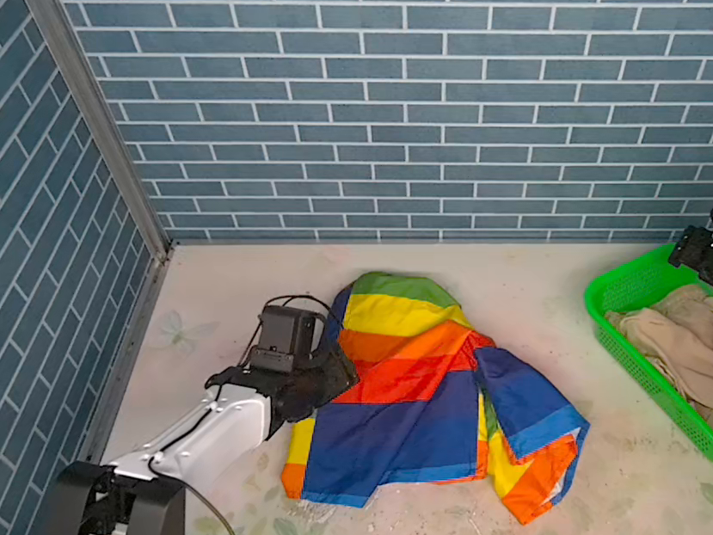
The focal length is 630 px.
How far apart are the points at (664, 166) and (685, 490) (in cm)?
57.2
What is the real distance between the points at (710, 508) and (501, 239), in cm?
62.7
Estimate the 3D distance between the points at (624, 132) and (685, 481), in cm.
57.6
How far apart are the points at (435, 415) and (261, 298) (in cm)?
43.3
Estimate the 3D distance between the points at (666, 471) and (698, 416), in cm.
10.5
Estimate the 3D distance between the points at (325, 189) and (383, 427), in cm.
48.7
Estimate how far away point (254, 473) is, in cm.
92.9
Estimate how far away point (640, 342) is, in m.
0.99
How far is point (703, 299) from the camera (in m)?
1.08
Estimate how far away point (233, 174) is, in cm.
115.8
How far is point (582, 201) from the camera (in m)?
1.21
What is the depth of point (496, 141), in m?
1.10
